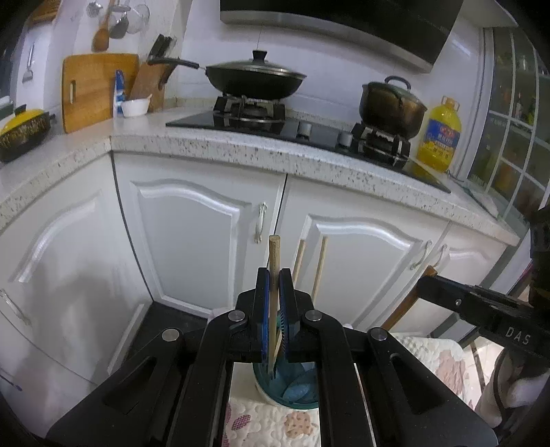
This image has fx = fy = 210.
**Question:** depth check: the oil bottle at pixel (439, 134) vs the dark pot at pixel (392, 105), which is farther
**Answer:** The oil bottle is further away.

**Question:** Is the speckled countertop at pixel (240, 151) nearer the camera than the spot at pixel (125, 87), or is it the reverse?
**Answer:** Should be the speckled countertop at pixel (240, 151).

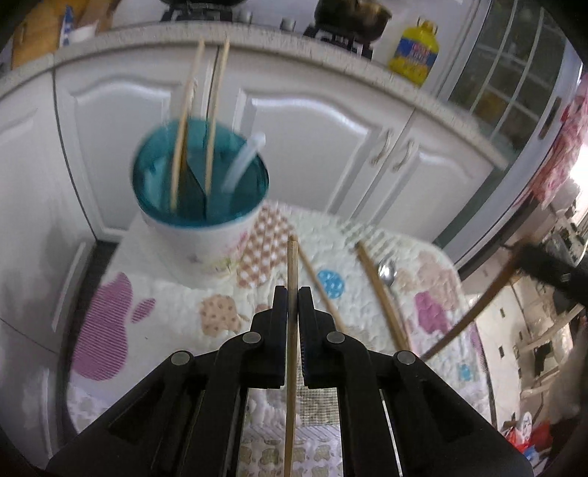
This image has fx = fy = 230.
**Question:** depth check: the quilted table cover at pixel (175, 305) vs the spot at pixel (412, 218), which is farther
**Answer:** The spot at pixel (412, 218) is further away.

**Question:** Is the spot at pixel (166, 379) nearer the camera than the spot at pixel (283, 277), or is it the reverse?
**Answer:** Should be the spot at pixel (166, 379).

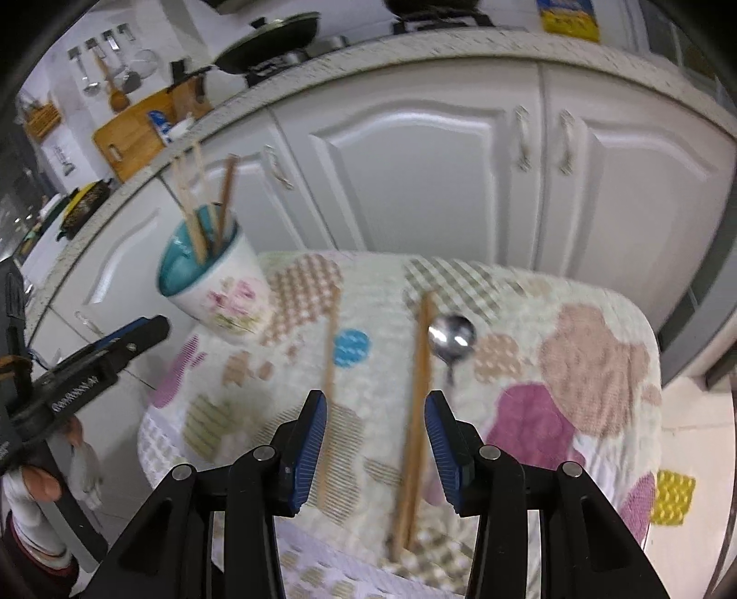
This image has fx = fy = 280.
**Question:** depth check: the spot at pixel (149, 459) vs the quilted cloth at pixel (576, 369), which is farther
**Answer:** The spot at pixel (149, 459) is further away.

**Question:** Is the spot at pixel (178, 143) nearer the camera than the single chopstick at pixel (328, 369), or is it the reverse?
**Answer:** Should be the single chopstick at pixel (328, 369).

